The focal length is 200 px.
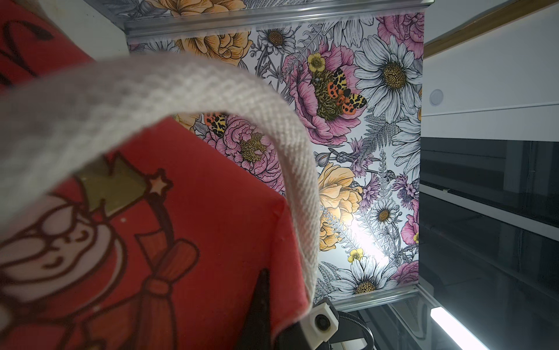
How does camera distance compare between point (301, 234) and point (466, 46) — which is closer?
point (301, 234)

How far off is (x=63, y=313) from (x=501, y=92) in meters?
2.243

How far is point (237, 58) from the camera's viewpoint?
641 mm

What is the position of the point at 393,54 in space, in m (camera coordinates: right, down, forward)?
(0.432, -0.385, 0.703)

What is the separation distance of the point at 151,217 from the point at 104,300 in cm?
3.1

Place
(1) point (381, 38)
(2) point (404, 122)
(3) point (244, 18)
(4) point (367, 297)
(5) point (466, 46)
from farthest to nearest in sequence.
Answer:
(5) point (466, 46) > (4) point (367, 297) > (2) point (404, 122) > (1) point (381, 38) > (3) point (244, 18)

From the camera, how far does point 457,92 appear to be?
1723 mm

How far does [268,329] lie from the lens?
0.206 feet

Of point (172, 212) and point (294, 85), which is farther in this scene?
point (294, 85)

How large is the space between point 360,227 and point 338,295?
30.2 cm

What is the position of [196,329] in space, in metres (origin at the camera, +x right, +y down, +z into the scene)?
(-0.031, 0.061, 0.080)

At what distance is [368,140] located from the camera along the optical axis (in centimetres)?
75.0

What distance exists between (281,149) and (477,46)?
2273 millimetres

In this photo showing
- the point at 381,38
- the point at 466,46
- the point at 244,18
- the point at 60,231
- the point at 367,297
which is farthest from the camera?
the point at 466,46

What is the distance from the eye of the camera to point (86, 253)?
7.5cm

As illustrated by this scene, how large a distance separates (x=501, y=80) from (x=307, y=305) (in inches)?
85.84

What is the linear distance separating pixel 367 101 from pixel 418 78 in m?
0.212

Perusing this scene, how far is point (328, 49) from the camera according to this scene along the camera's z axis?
2.209 ft

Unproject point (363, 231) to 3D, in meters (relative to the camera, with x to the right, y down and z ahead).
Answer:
(0.373, 0.241, 0.817)

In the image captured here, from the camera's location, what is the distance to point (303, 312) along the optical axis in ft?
0.214

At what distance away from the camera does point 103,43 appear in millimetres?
447

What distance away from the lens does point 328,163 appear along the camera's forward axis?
746 mm

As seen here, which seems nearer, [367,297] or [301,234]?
[301,234]
